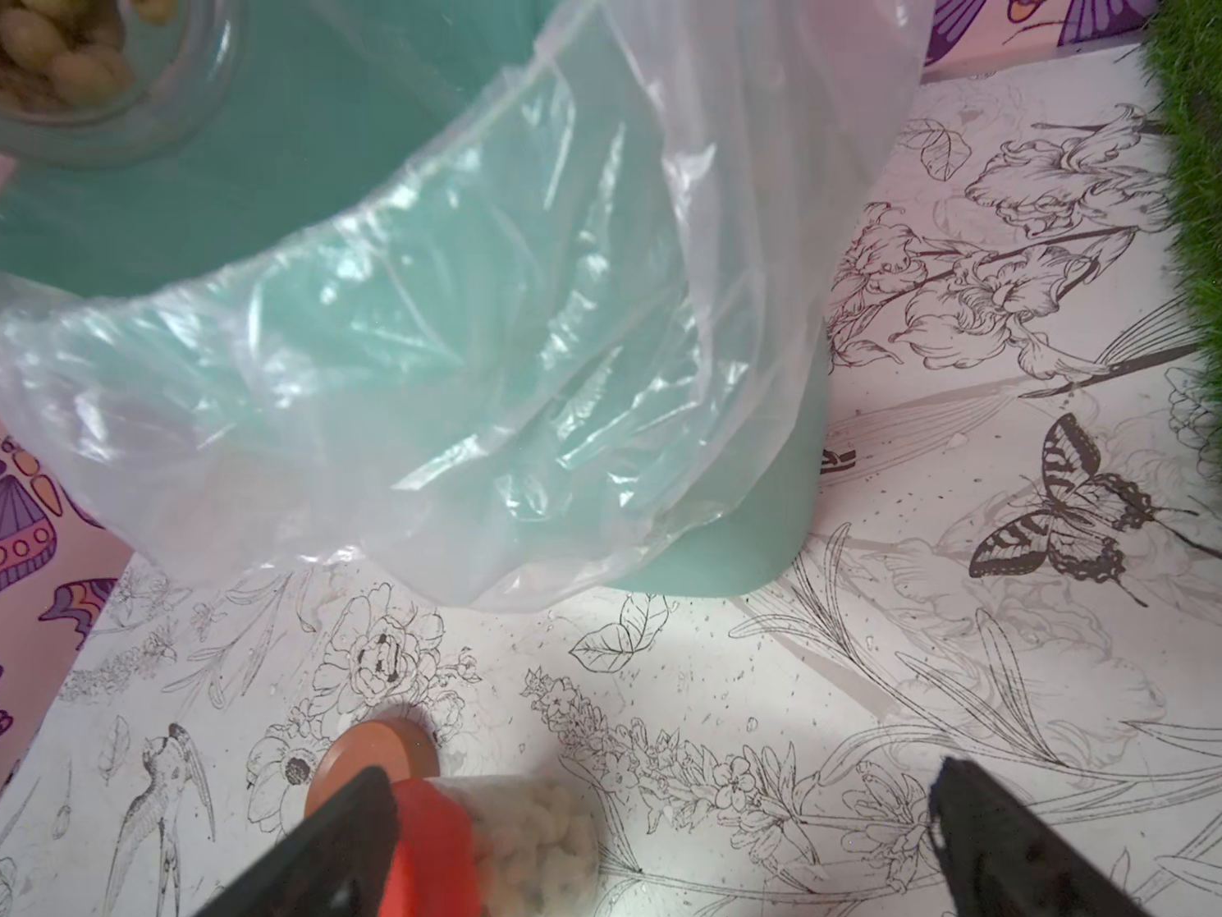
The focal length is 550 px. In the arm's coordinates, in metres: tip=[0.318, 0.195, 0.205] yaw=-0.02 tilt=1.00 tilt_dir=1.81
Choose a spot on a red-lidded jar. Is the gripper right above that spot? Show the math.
Red-lidded jar: pixel (503, 852)
Spot straight below the gripper: (826, 800)
Offset right in the image ≈ -0.112 m
Offset up in the image ≈ -0.017 m
Image right, in the arm's axes = (cos(yaw), sin(yaw)) = (cos(-0.02), sin(-0.02)) = (1.000, -0.020)
Image up, in the arm's axes = (-sin(yaw), cos(yaw)) = (0.020, 1.000)
Move = offset right * image right + offset up * image up = -0.112 * (1.000, -0.020) + (-0.017) * (0.020, 1.000) = (-0.112, -0.015) m
New position = tip + move = (0.318, 0.195) + (-0.112, -0.015) = (0.206, 0.180) m
Length of the move = sqrt((-0.112)^2 + (-0.015)^2) = 0.113 m
Lined up (within 0.02 m)? 0.113 >= 0.02, so no
